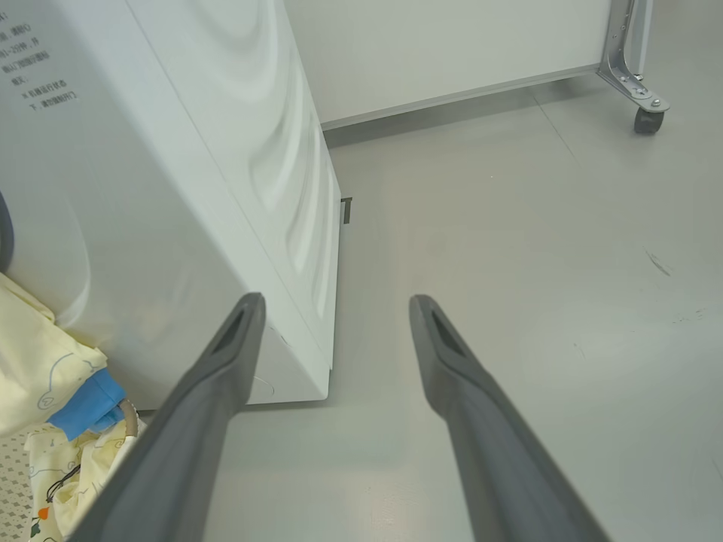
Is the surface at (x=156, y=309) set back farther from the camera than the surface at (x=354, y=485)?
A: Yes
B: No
B
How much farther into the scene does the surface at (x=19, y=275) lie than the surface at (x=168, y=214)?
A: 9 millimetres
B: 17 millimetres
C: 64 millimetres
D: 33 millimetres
C
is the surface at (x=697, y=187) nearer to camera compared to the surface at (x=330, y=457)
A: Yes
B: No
B
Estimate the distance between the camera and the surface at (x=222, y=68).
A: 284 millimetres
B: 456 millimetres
A
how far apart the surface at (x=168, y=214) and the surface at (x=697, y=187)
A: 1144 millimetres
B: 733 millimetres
B
